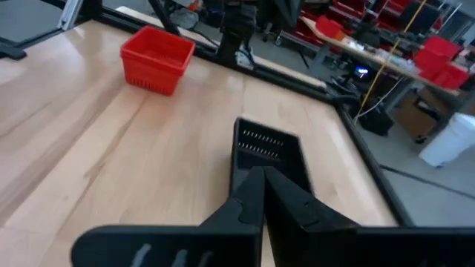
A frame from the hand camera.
For the red basket seen at 156,52 to end up at the black basket seen at 266,147, does it shift right or left? -> right
Is the gripper opening of 20 centimeters wide enough to fit around the red basket seen at 156,52? Write 1 for yes and 0 for no. -> 1
In the image, is the black basket seen at 266,147 up or down from the red basket seen at 156,52? -> down
